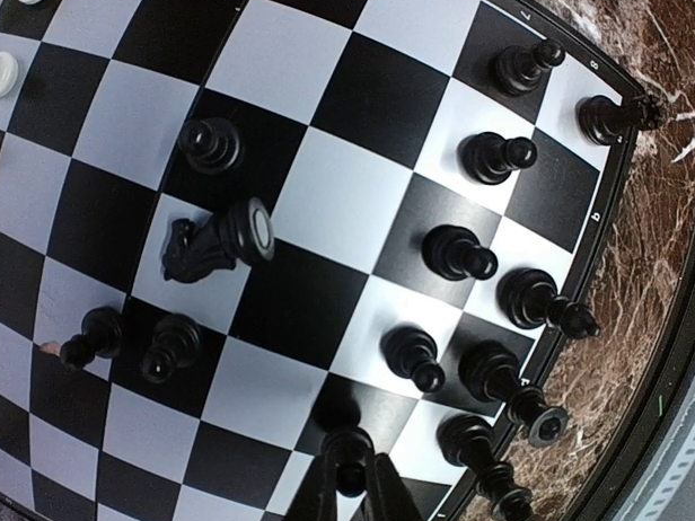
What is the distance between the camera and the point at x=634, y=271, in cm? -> About 14.1 cm
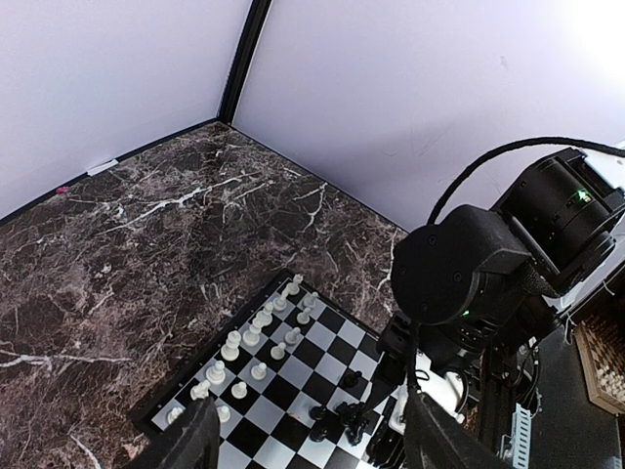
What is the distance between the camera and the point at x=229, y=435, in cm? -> About 27.5 cm
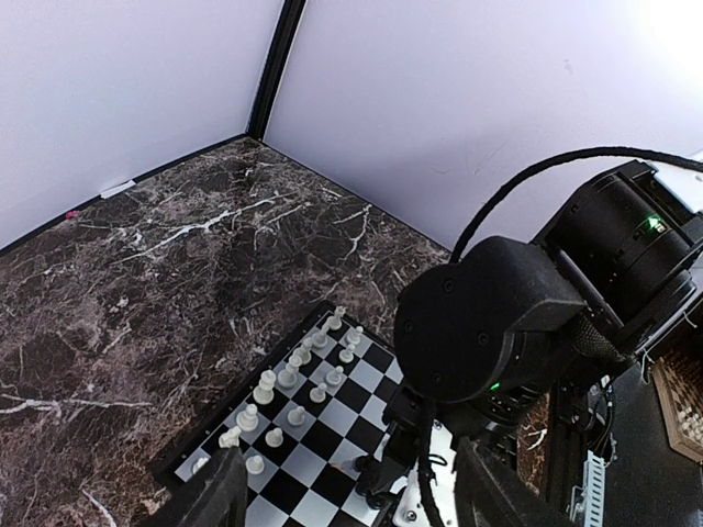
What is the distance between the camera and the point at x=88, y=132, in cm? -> About 41.2 cm
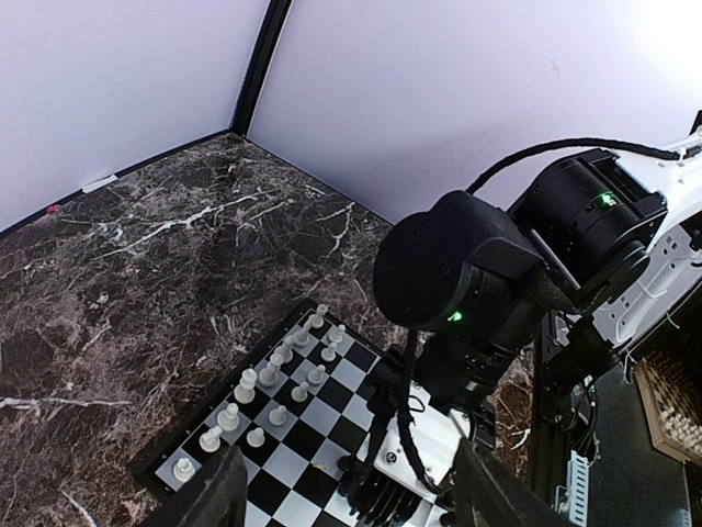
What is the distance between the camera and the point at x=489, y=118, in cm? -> About 58.6 cm
